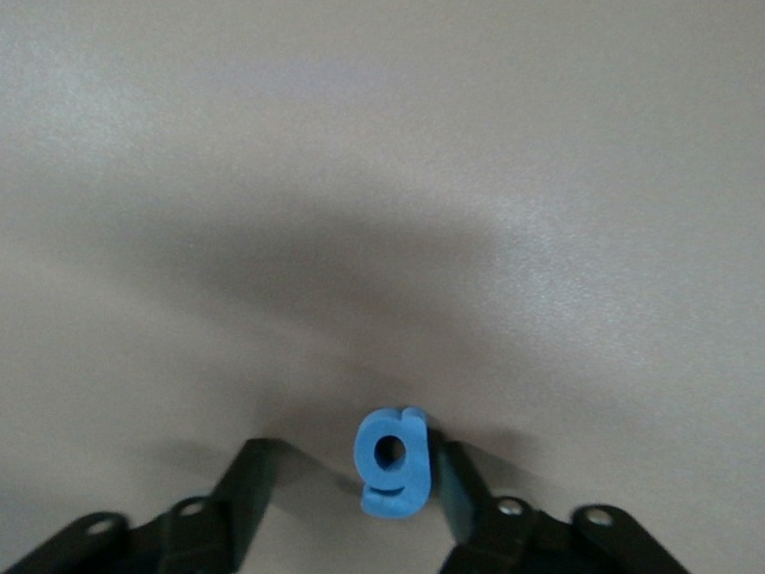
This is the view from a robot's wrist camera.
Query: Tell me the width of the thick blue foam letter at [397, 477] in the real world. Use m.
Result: 0.022 meters.
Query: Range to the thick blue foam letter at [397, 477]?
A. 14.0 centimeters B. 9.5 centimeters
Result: A
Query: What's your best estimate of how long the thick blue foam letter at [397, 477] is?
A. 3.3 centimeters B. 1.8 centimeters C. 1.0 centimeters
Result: A
